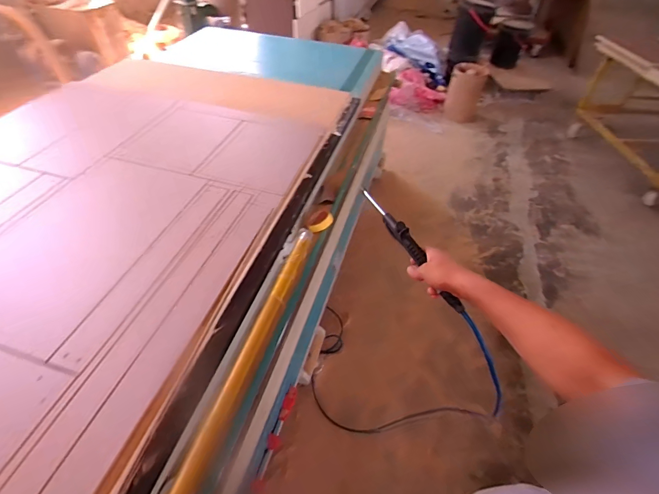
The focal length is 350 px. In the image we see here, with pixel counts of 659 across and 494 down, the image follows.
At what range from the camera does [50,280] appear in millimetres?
881

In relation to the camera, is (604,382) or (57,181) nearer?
(604,382)

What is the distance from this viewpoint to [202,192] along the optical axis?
109.4cm

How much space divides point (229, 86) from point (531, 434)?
2121 mm

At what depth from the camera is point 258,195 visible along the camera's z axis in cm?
111.8

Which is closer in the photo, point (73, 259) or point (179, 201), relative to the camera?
point (73, 259)

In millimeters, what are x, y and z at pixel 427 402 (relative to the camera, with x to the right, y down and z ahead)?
(411, 652, 1483)

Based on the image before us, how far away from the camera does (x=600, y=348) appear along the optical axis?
15.60 inches

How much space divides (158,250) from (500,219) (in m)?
2.183

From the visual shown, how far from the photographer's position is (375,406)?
1.553m

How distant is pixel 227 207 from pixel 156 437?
0.632 meters

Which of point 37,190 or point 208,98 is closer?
point 37,190

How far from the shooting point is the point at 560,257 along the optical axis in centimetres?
211.4

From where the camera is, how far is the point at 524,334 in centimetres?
46.7

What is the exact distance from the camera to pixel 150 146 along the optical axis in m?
1.646

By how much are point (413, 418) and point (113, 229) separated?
1339mm

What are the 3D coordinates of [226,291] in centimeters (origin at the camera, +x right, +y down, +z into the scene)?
(-25.8, 11.0, 88.4)

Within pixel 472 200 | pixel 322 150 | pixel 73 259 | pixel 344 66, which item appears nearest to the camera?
pixel 73 259

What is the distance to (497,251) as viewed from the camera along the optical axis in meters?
2.158

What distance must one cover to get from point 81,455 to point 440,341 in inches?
56.89

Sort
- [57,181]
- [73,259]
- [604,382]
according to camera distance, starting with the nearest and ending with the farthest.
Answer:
1. [604,382]
2. [73,259]
3. [57,181]

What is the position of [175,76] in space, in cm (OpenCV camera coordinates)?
(-80.8, -89.2, 185.1)

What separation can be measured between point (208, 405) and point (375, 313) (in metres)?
1.159
